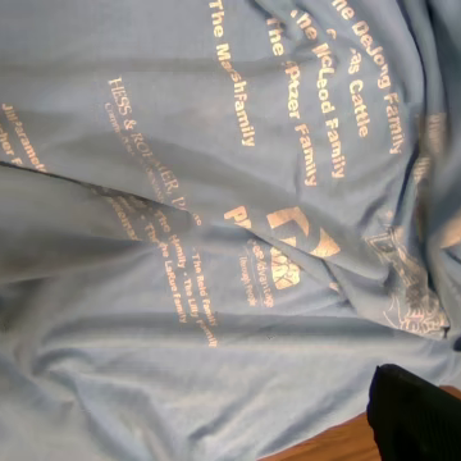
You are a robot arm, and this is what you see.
Prompt: By how much should the gripper move forward to bring its tips level with the cloth at pixel <191, 204>? No need to be exact.
Response: 15 centimetres more.

Prompt: I need to center on the cloth at pixel <191, 204>. Shift left or right?
Response: Going by the photo, right.

